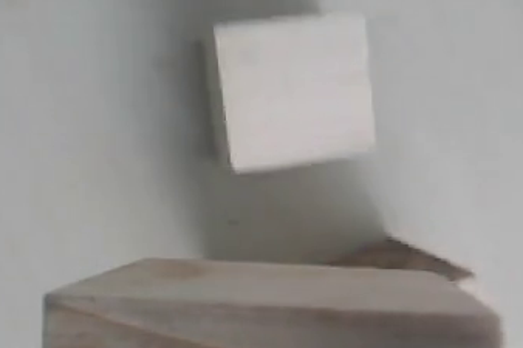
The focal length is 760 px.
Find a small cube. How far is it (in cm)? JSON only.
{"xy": [291, 104], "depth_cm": 25.1}
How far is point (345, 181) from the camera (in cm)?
31.1
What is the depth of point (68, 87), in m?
0.28
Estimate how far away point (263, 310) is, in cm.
10.5
